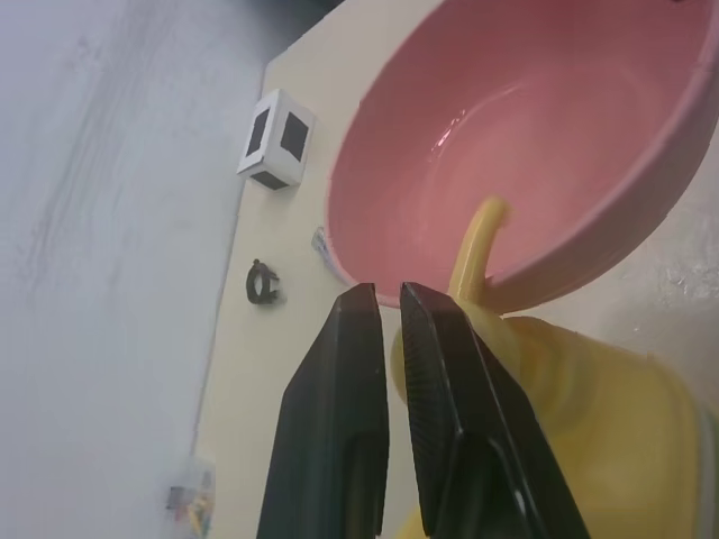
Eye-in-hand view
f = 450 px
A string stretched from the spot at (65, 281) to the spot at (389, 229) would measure 0.504 m.
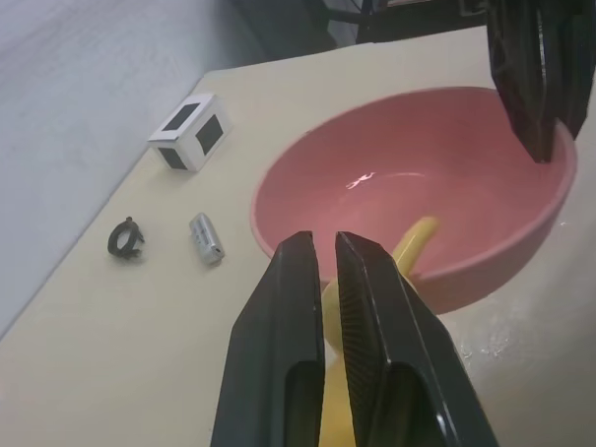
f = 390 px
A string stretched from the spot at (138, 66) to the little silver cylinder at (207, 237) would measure 0.442 m.
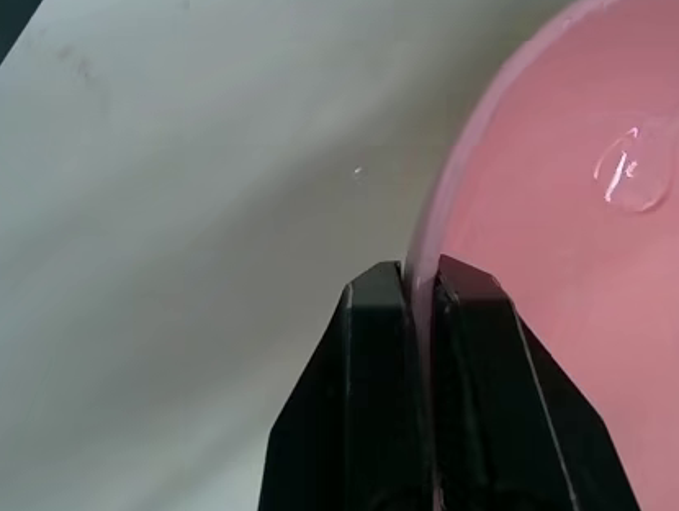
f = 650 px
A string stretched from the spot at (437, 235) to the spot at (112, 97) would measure 0.220 m.
